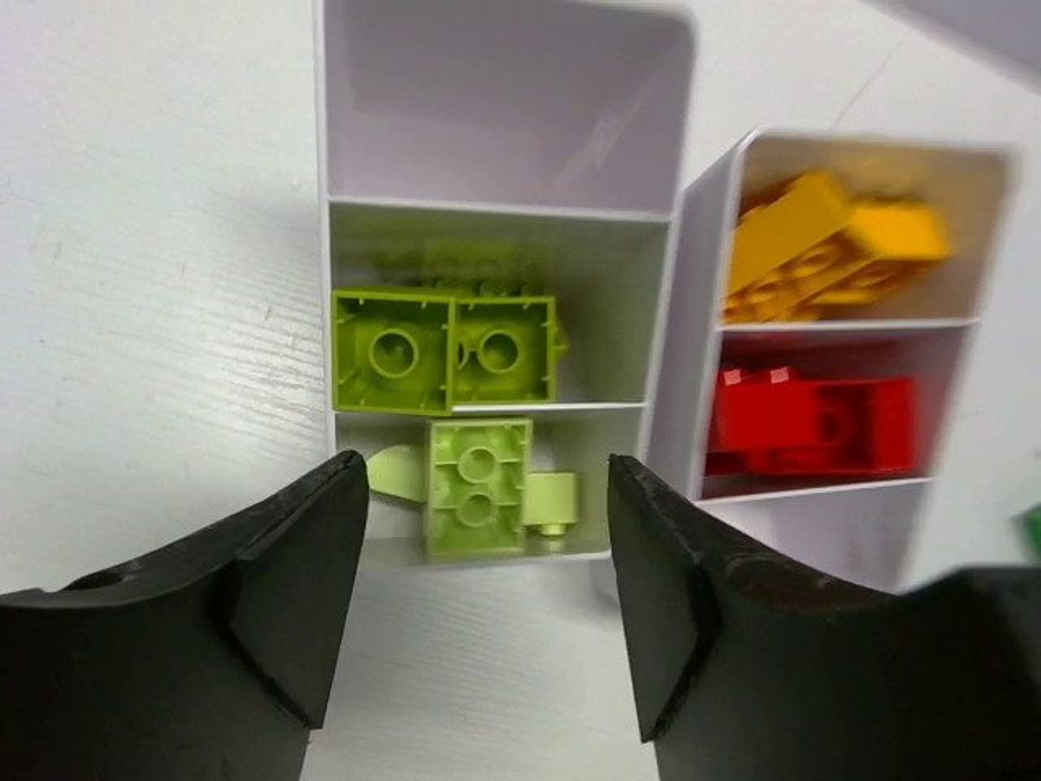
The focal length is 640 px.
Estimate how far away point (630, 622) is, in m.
0.12
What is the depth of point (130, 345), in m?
0.24
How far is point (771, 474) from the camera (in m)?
0.21
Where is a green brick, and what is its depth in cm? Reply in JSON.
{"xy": [392, 332], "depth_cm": 16.5}
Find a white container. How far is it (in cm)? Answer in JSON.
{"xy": [848, 527], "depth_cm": 25.4}
